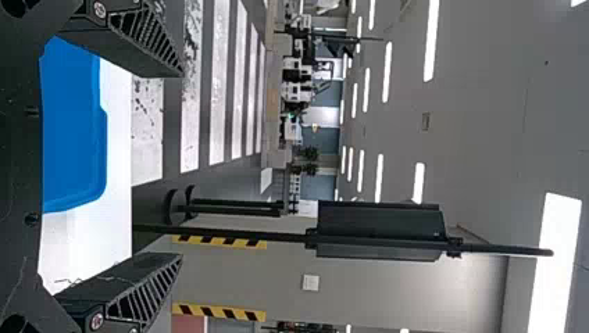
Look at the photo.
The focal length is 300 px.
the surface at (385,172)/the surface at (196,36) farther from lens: the surface at (385,172)
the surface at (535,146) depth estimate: 7 feet
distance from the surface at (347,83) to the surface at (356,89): 2 feet
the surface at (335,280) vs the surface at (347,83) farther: the surface at (347,83)
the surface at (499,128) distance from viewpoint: 8 feet
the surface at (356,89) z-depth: 30 feet
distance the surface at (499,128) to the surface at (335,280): 6 feet
